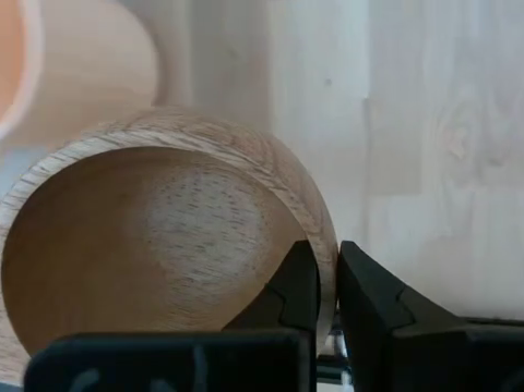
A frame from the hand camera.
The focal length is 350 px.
(1) Camera-to-point at <377, 84> range? In cm, please.
Solution: 31.4 centimeters
(2) i need the depth for the point at <509, 231>
In cm, please.
Solution: 29.6 centimeters
(3) Tell me which of the tan mug @ <148, 261> and the point at <297, 268> sits nearer to the lens.
Solution: The point at <297, 268>
(4) depth from camera for the point at <459, 43>
In cm, please.
Solution: 28.9 centimeters
(5) What depth would a depth sensor at the camera report for the point at <505, 118>? In cm, please.
Solution: 28.6 centimeters
(6) From the camera's point of view, which is nearer: the point at <126, 277> or the point at <476, 212>?
Solution: The point at <126, 277>
(7) Could you work out the distance between the tan mug @ <148, 261> and the point at <509, 231>? In cm, please.
Solution: 30.4 centimeters
